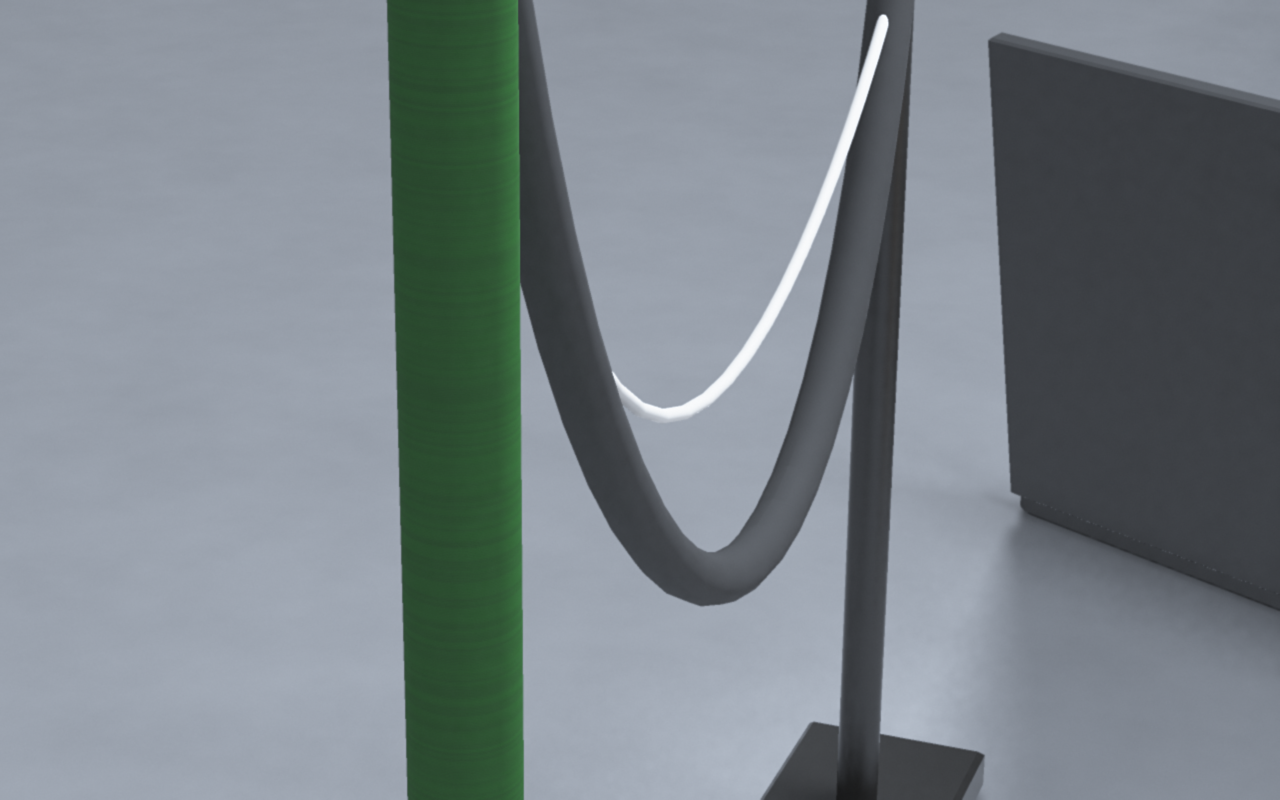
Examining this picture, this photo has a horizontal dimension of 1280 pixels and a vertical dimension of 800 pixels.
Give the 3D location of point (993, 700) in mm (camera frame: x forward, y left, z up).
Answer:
(989, -124, -106)

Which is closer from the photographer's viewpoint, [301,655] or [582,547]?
[301,655]

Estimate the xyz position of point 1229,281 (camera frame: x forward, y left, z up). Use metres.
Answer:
(1.004, -0.211, 0.042)

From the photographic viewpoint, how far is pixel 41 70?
172.9 cm

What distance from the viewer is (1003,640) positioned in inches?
40.62

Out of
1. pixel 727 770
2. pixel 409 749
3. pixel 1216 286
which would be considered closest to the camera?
pixel 409 749

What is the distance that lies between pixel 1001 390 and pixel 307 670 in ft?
1.283

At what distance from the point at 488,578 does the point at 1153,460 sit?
58.0 cm

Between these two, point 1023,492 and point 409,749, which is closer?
point 409,749

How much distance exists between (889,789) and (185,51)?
1006mm

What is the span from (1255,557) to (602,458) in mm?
507

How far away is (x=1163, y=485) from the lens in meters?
1.071

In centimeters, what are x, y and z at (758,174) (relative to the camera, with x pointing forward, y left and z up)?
(154.8, -6.5, 12.4)

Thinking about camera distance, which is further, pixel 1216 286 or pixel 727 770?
pixel 1216 286

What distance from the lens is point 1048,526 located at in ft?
3.688

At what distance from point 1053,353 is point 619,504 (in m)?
0.491

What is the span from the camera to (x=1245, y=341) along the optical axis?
1011 mm

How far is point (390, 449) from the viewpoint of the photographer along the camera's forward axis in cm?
119.0

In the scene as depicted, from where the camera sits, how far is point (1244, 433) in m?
1.029

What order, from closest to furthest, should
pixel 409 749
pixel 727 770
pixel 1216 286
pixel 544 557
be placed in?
pixel 409 749 → pixel 727 770 → pixel 1216 286 → pixel 544 557

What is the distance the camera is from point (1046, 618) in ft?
3.440

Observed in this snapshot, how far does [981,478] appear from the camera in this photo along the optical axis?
1.168 metres
